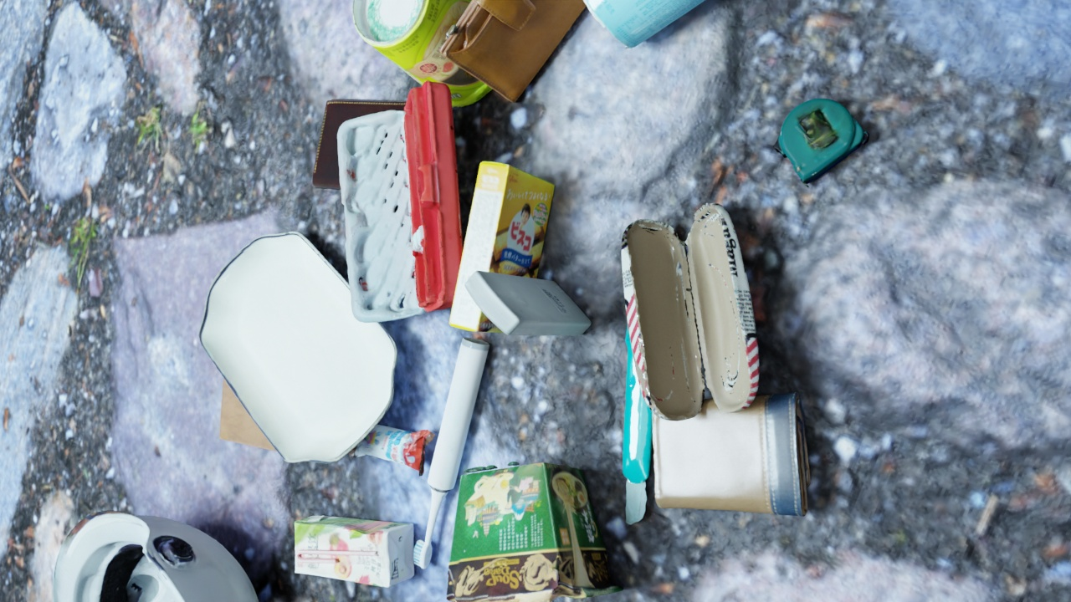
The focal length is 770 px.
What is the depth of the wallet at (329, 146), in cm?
78.2
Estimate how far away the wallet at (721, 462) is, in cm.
59.2
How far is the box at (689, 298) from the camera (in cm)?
58.0
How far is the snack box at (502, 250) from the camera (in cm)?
66.0
